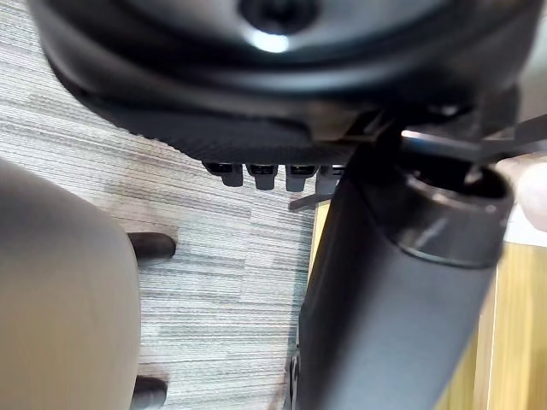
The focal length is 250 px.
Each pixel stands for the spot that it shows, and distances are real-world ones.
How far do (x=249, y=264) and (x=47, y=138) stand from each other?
450 mm

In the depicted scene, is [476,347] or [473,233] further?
[476,347]

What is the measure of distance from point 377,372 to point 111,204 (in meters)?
0.567

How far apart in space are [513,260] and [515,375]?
0.375 feet

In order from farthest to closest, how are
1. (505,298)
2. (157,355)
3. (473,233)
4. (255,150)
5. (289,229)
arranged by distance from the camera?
1. (289,229)
2. (157,355)
3. (505,298)
4. (255,150)
5. (473,233)

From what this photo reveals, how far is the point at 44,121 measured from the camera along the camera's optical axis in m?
0.450

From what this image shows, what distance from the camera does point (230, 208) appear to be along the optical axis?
1.915 ft

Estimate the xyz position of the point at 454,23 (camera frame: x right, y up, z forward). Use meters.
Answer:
(0.023, 0.026, 0.034)

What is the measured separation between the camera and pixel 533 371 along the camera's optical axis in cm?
25.9

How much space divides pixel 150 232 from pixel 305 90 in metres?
0.535

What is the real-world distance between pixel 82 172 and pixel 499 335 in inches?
25.76

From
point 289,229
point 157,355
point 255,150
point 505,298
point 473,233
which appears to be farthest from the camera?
point 289,229

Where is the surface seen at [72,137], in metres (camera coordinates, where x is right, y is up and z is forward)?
(-0.392, 0.148, 0.466)

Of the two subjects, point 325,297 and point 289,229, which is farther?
point 289,229

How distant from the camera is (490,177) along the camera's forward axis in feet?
0.143

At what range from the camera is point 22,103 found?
0.436 metres

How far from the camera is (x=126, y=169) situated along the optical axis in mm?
500

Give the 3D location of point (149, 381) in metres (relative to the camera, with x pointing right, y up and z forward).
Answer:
(-0.268, -0.322, 0.501)

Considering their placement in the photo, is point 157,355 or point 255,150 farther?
point 157,355

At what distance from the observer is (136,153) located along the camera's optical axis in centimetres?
50.8

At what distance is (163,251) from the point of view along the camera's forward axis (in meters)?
0.498

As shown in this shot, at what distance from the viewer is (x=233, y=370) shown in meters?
0.573

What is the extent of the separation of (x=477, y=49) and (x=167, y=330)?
60.9 centimetres
